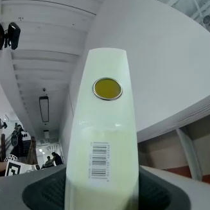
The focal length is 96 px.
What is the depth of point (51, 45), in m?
1.054
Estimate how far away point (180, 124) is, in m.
0.313
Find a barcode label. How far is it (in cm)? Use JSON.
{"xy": [99, 160], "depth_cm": 7.7}
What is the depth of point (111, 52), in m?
0.121
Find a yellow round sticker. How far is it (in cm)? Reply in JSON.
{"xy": [106, 89], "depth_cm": 10.1}
